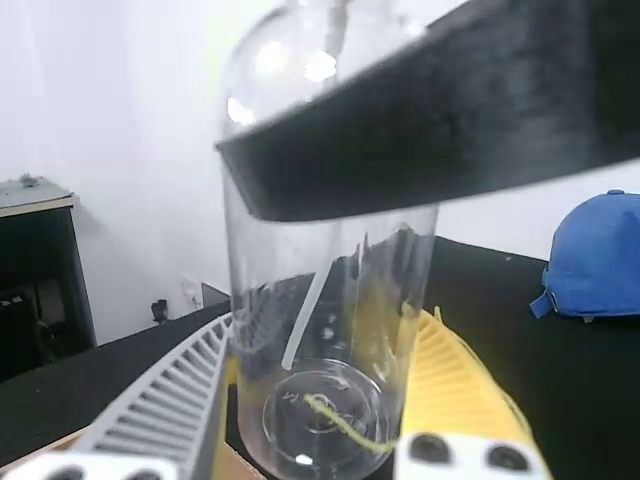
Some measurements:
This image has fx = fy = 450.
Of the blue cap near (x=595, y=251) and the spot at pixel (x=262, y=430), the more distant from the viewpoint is the blue cap near (x=595, y=251).
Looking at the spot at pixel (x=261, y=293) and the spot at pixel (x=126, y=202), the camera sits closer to the spot at pixel (x=261, y=293).
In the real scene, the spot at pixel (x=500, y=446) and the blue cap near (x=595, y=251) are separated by 48.5 centimeters, point to point.
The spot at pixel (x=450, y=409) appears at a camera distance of 8.7 centimeters.
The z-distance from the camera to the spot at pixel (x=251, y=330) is 10.4 centimeters.
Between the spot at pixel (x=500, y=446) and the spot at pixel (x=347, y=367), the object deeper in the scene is the spot at pixel (x=347, y=367).
